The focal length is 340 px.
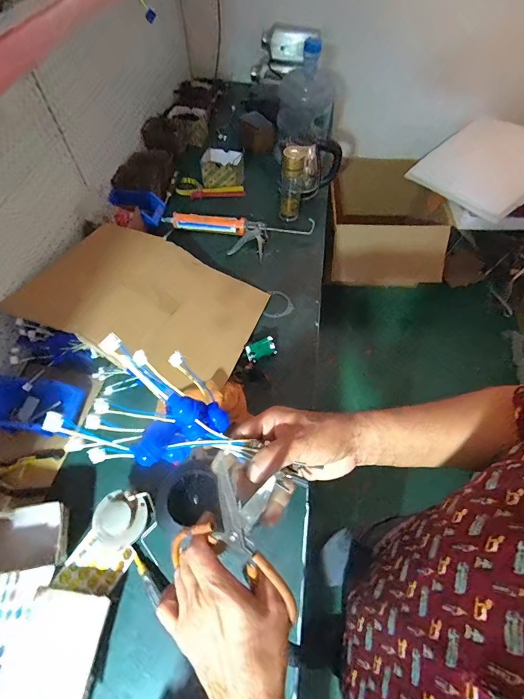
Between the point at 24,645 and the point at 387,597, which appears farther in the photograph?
the point at 24,645

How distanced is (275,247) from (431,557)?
107.1 centimetres

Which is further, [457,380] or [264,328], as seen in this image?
[457,380]

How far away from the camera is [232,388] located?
30.73 inches

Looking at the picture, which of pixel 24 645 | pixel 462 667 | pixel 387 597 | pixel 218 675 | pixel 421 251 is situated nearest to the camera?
pixel 462 667

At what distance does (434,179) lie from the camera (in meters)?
1.69

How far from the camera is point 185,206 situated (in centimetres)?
130.2

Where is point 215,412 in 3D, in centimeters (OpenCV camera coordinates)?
(-4.9, 6.6, 35.3)

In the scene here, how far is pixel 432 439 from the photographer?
35.7 cm

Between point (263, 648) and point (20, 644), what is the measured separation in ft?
2.06

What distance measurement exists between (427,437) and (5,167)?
995 millimetres

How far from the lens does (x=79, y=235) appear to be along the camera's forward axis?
102.0 centimetres

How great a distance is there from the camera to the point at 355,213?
2.35 metres

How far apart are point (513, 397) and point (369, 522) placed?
117.9 centimetres

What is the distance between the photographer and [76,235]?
100.3 centimetres

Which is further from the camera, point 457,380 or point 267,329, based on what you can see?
point 457,380

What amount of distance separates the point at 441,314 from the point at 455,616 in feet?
6.46

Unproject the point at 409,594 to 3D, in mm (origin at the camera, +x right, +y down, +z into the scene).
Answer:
(126, 209, 287)

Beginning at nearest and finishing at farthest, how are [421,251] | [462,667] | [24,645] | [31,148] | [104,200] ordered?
1. [462,667]
2. [24,645]
3. [31,148]
4. [104,200]
5. [421,251]

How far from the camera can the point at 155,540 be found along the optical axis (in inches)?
22.65

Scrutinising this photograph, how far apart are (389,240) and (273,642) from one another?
1693 mm

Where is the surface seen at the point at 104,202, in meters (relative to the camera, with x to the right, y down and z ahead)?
(-0.494, -0.461, 1.055)

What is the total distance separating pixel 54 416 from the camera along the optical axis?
0.33 meters
